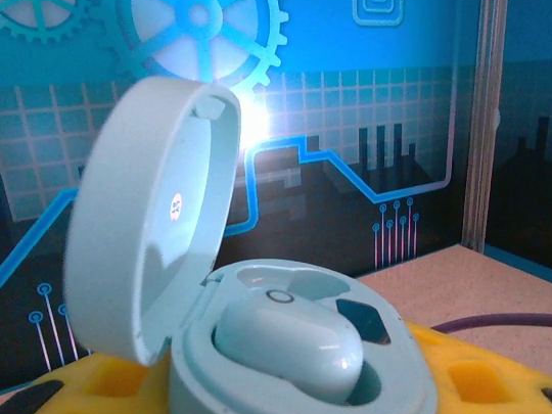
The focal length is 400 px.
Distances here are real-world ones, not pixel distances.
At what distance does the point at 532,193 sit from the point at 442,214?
186mm

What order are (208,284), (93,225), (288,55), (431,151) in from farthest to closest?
(431,151), (288,55), (208,284), (93,225)

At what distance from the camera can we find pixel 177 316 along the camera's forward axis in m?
0.07

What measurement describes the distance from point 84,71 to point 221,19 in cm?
20.8

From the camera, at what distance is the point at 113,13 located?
1.743 feet

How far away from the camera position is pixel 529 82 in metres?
0.76

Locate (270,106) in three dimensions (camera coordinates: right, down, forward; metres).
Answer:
(-0.009, -0.166, 0.658)

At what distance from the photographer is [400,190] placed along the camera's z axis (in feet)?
2.71

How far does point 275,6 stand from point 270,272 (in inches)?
24.70

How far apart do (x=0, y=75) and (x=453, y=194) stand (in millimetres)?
858

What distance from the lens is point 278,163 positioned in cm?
69.1

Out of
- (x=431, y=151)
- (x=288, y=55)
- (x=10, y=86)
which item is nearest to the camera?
(x=10, y=86)

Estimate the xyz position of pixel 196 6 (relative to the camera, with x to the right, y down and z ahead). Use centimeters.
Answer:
(-11.5, -29.1, 57.2)

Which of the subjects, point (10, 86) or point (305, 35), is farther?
point (305, 35)

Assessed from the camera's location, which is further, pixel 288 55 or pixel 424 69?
pixel 424 69

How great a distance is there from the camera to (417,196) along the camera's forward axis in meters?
0.85

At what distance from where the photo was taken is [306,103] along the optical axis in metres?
0.69

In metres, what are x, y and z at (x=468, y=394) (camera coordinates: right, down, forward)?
(0.032, 0.031, 0.065)

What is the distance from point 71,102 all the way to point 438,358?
1.913 feet

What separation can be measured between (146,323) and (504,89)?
93.0 centimetres

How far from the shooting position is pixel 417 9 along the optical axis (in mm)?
729

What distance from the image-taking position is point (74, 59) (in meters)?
0.53

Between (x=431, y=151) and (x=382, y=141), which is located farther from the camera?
(x=431, y=151)
